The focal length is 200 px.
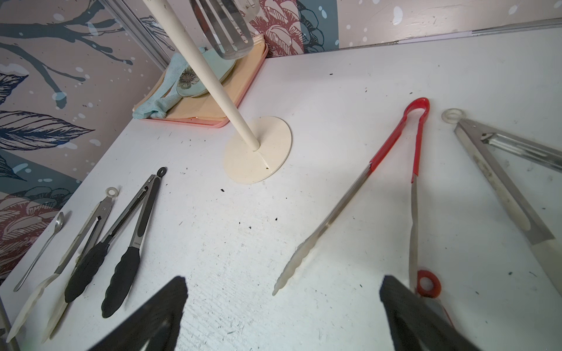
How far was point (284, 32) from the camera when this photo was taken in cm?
48.4

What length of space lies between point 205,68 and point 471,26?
451 millimetres

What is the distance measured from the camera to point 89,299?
1.119 feet

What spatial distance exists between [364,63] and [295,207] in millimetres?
290

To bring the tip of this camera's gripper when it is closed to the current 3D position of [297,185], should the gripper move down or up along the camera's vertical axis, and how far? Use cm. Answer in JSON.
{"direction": "up", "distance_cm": 3.3}

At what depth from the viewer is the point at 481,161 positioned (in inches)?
8.48

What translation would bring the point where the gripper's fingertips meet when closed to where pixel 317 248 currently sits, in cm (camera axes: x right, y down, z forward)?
(4.5, 3.8, 15.5)

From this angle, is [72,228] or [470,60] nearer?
[470,60]

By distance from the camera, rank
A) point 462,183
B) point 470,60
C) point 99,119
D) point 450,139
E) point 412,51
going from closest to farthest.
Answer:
point 462,183 → point 450,139 → point 470,60 → point 412,51 → point 99,119

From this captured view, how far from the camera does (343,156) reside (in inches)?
11.70

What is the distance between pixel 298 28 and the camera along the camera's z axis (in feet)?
1.52

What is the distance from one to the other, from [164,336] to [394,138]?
0.30 meters

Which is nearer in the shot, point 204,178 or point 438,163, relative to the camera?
point 438,163

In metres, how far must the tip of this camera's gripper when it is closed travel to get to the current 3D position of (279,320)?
0.17

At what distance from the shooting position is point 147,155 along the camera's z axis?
49.5 cm

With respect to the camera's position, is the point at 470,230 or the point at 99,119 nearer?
the point at 470,230

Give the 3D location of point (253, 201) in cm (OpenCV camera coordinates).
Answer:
(-4.5, 4.2, 31.8)

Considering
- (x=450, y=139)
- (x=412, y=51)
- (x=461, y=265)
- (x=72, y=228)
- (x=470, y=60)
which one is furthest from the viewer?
(x=72, y=228)

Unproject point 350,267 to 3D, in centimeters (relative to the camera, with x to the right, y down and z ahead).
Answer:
(7.9, 10.1, 22.7)

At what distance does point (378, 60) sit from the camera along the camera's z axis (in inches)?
14.39

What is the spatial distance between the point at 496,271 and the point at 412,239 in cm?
6.9

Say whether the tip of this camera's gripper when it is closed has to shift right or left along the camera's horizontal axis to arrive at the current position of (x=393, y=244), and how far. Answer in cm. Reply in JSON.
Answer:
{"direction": "right", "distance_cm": 12.6}

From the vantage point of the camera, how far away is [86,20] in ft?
1.81

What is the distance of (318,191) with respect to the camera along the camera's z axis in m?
0.28

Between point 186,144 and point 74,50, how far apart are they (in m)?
0.45

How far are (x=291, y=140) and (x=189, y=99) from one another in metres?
0.36

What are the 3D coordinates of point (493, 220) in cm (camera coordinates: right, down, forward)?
(21.6, 4.5, 20.1)
